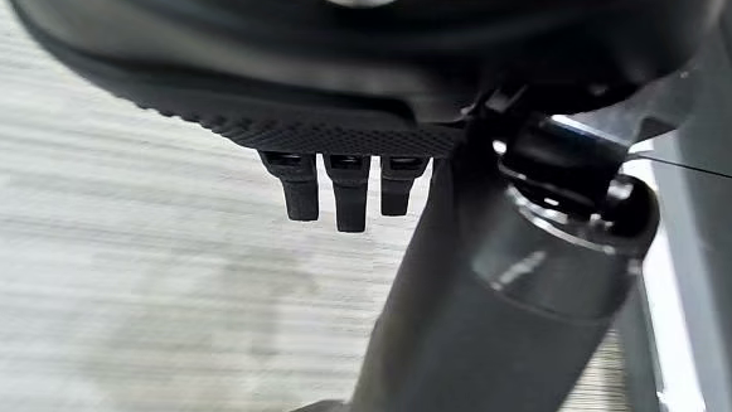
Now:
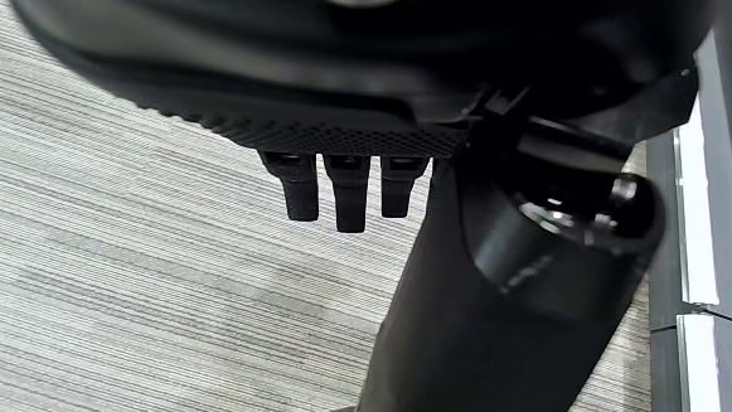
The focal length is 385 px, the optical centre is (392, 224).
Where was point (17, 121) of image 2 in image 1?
out of view
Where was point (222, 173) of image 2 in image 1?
hidden
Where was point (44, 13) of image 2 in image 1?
on the gripper
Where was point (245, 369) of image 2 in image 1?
[261, 273]
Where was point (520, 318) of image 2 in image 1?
on the gripper
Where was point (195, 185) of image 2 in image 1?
hidden
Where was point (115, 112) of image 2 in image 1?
hidden
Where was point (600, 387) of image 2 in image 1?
hidden
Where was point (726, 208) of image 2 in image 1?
hidden
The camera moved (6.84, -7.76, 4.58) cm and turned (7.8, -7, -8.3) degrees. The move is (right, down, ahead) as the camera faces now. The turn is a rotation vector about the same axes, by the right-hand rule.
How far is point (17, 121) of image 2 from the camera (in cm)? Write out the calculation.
Same point in image 1: out of view, so can't triangulate
Depth by eye ≈ 63.9 cm
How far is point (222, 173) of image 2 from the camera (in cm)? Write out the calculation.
Same point in image 1: hidden, so can't triangulate
Depth by eye ≈ 67.2 cm
